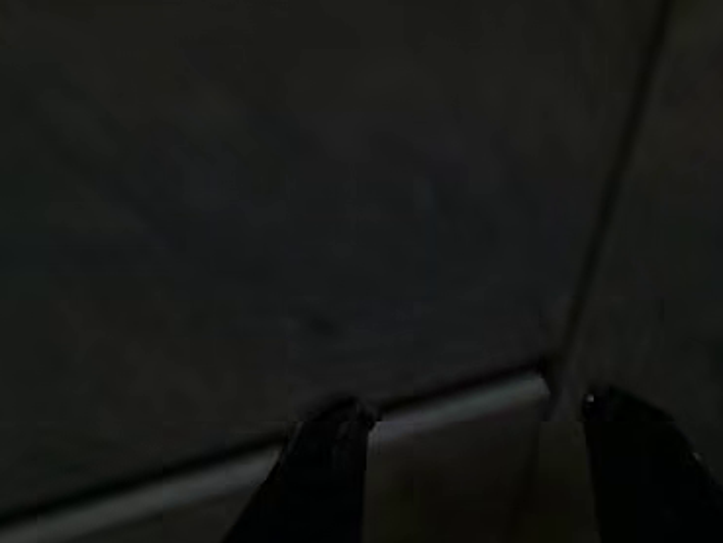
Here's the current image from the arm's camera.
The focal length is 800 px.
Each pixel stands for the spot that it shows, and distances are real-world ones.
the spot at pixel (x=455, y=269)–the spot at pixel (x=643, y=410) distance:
0.066 meters
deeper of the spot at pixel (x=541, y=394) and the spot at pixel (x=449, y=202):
the spot at pixel (x=541, y=394)
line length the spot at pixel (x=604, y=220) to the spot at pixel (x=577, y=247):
0.008 meters
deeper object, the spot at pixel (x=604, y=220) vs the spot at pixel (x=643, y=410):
the spot at pixel (x=604, y=220)
